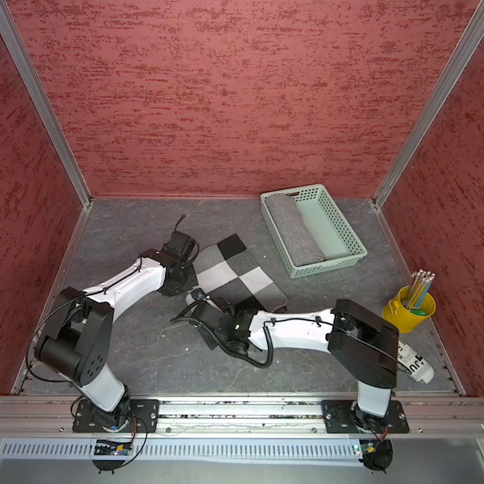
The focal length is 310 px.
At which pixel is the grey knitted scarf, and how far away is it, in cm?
(285, 210), 108.8 cm
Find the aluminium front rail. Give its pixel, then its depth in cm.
(54, 416), 76.9 cm
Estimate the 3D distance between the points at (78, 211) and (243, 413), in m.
0.95
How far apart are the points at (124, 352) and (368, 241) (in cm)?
89.5
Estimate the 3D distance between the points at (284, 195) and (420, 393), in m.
0.71
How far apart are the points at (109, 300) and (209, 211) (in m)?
0.74
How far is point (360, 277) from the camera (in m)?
1.01
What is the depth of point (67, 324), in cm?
50.6
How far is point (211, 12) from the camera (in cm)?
75.7
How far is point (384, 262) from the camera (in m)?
1.06
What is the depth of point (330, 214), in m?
1.14
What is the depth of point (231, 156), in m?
1.10
